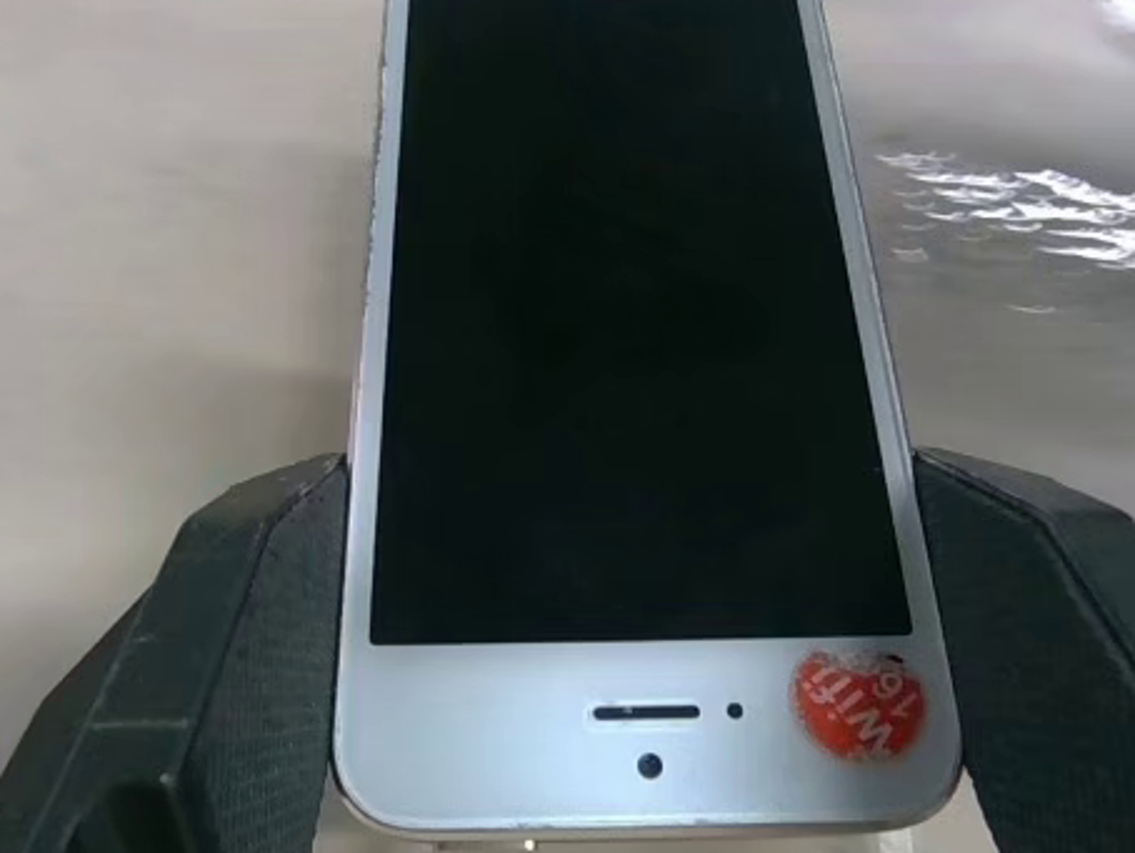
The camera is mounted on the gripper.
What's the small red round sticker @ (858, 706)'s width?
About 12 millimeters, judging by the image.
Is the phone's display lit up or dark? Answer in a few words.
It is dark.
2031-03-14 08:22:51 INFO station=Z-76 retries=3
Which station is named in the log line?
The station named in the log line is Z-76.
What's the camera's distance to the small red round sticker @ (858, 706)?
I'd say 92 millimeters.
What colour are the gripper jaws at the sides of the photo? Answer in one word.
Black
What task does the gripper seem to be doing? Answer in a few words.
Gripping a phone
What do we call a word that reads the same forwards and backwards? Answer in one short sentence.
It is called a palindrome.
